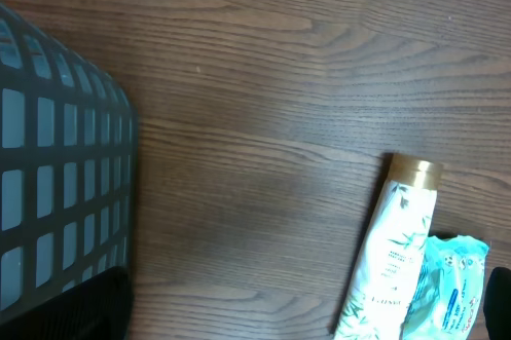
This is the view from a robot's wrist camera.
Tell me how much farther the gripper must advance to line up with the packet @ 442,312. No need to be exact. 0.16 m.
Relative to the gripper, is the packet @ 442,312 on the left? Return a boolean. False
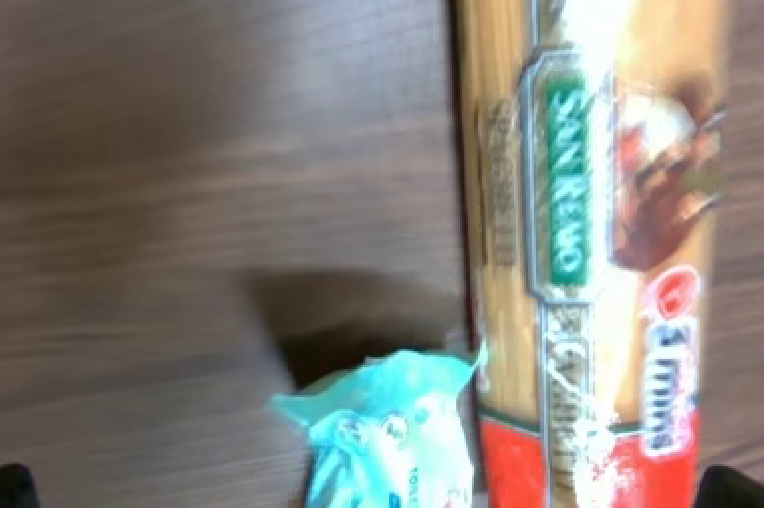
Tell me how much farther the gripper must advance to line up with the snack packet @ 393,473. No need to be exact. 0.09 m.
Relative to the gripper, is the snack packet @ 393,473 on the left? Return a boolean. False
